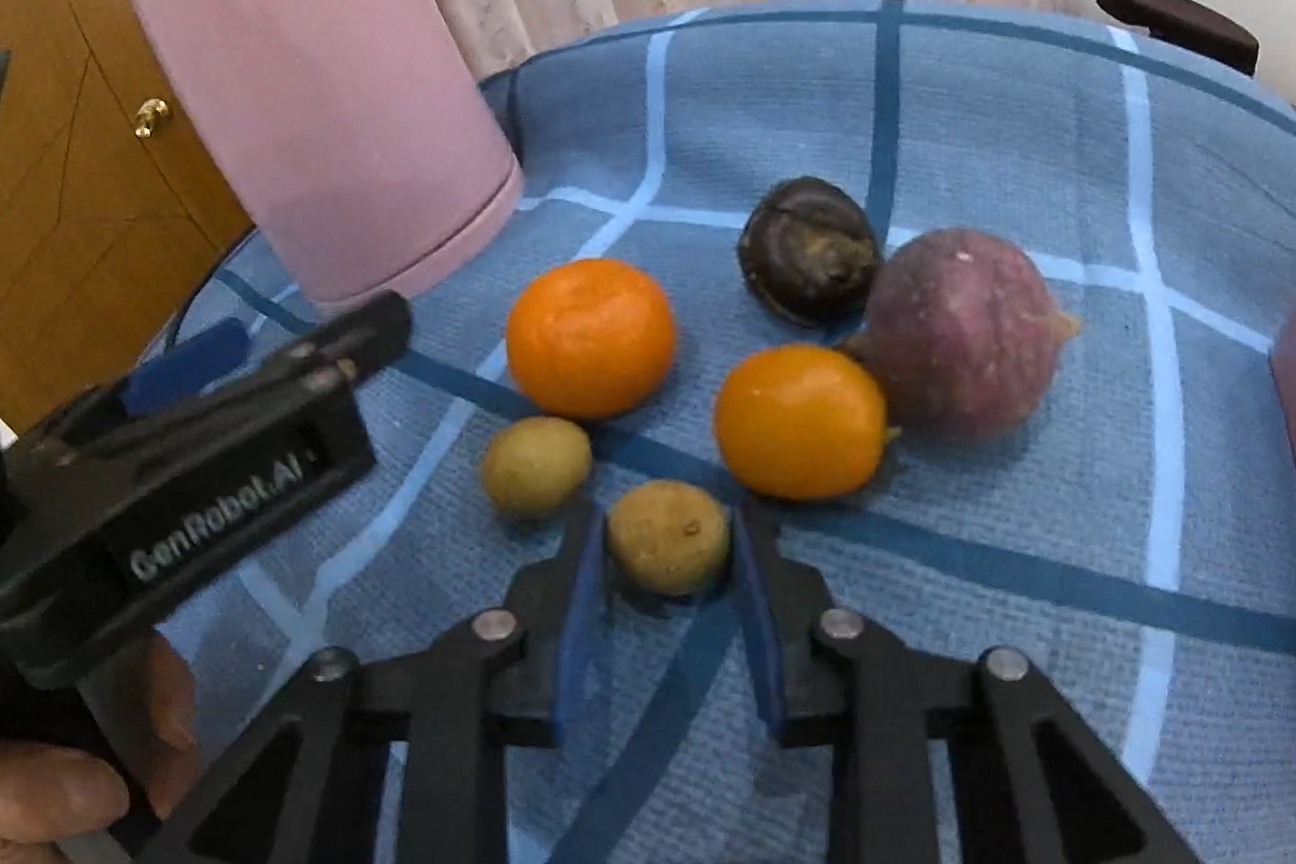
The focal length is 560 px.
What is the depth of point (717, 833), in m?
0.083
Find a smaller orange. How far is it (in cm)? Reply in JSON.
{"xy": [803, 422], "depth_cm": 11.1}
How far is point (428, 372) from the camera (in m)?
0.194
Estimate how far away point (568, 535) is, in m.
0.106
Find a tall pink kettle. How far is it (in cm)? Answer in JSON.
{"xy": [317, 68], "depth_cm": 16.2}
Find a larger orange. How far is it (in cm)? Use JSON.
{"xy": [589, 336], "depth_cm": 13.8}
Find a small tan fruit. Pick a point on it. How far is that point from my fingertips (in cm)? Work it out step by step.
Where the fingertips would meet: pixel (666, 534), depth ≈ 12.9 cm
Small tan fruit: pixel (535, 463), depth ≈ 13.1 cm
Forward = object depth − fingertip depth = 13.1 − 12.9 = 0.2 cm
Right of the fingertips ≈ -3.2 cm
Down from the fingertips ≈ -1.6 cm
Distance = √(forward² + right² + down²) = √(0.2² + (-3.2)² + (-1.6)²) = 3.6 cm
